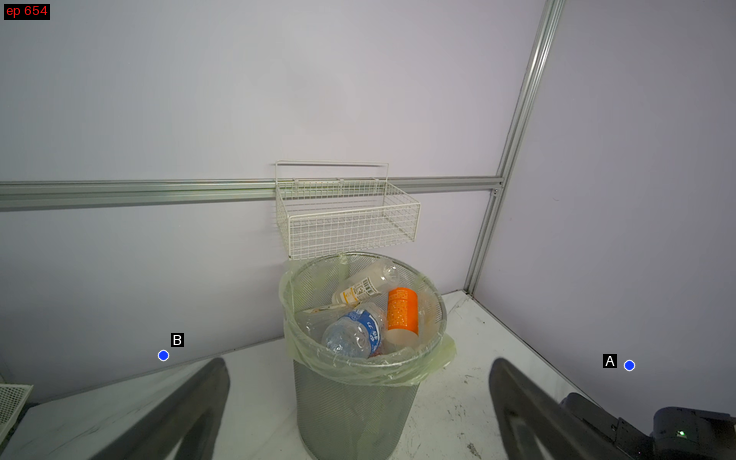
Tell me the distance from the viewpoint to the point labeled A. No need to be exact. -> 603 millimetres
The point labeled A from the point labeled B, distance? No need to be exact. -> 1077 millimetres
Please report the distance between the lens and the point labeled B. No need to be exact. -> 592 millimetres
